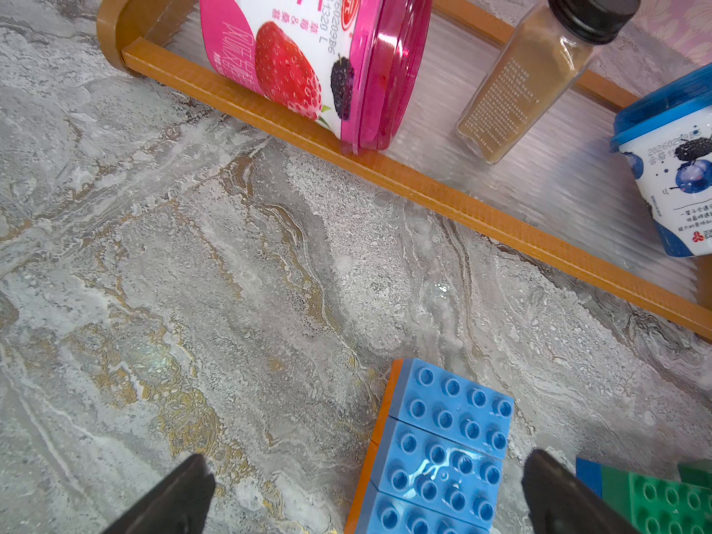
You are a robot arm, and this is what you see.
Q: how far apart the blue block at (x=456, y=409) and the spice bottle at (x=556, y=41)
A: 18.7 cm
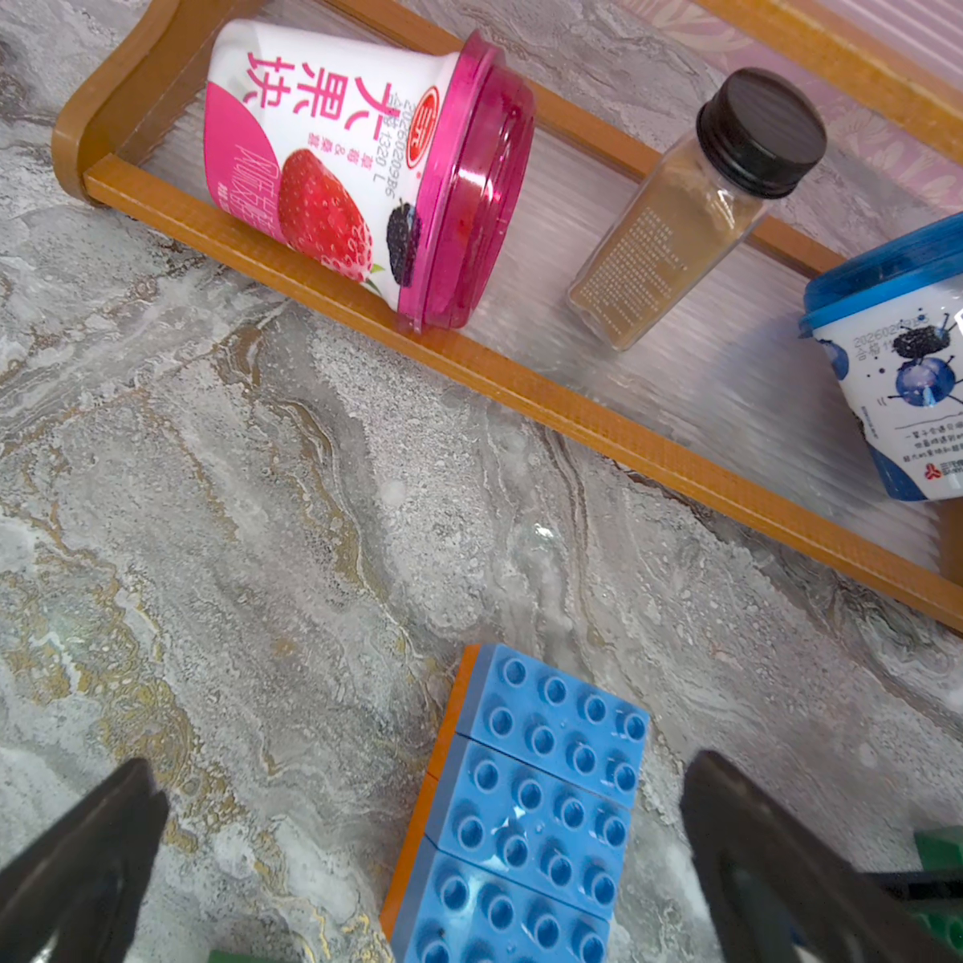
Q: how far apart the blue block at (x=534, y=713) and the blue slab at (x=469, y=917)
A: 6.0 cm
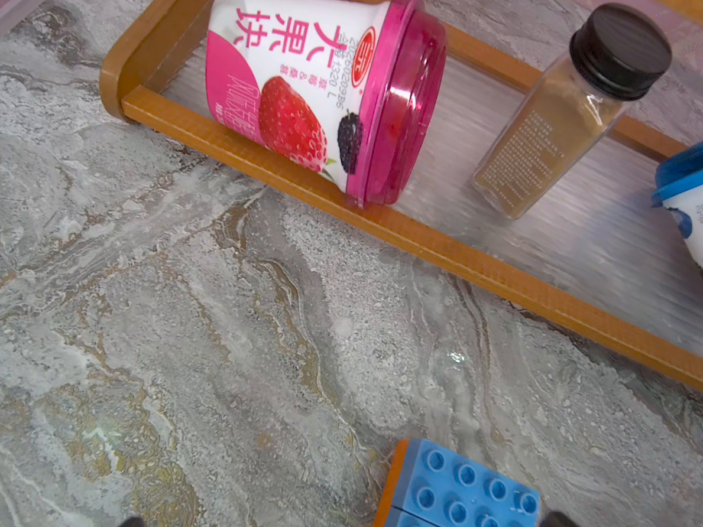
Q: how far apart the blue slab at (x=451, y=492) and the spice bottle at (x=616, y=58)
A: 19.5 cm
